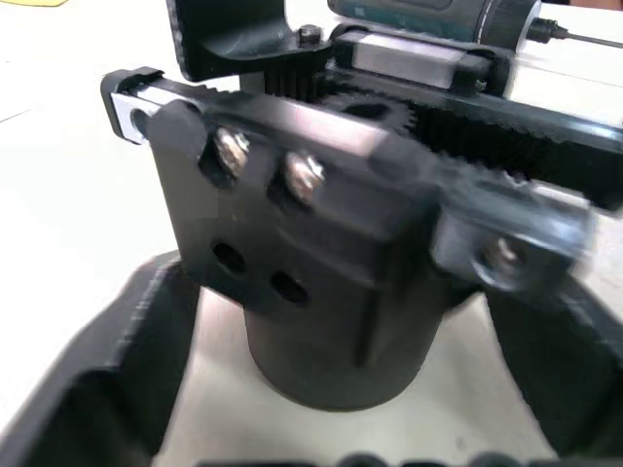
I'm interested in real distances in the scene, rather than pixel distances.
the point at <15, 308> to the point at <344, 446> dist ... 95 mm
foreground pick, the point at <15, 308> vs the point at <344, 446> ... the point at <344, 446>
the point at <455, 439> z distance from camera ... 83 mm
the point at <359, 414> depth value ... 88 mm
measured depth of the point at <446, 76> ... 67 mm
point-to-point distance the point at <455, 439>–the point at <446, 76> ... 75 mm
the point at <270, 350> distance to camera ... 84 mm
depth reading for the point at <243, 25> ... 64 mm
